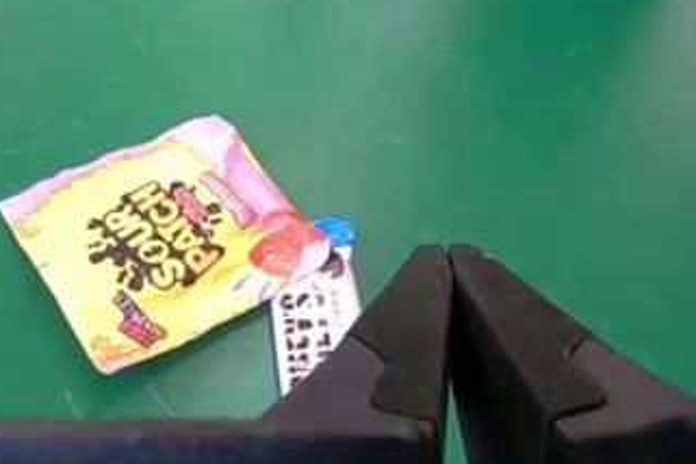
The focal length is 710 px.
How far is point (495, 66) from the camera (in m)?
0.322
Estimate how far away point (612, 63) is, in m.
0.345
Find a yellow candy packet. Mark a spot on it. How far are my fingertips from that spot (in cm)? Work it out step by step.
Where the fingertips would meet: pixel (453, 280), depth ≈ 11.0 cm
Yellow candy packet: pixel (163, 235), depth ≈ 22.1 cm
Forward = object depth − fingertip depth = 22.1 − 11.0 = 11.1 cm
Right of the fingertips ≈ -8.1 cm
Down from the fingertips ≈ 0.5 cm
Straight-line distance = √(forward² + right² + down²) = √(11.1² + (-8.1)² + 0.5²) = 13.8 cm
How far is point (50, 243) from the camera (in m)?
0.212
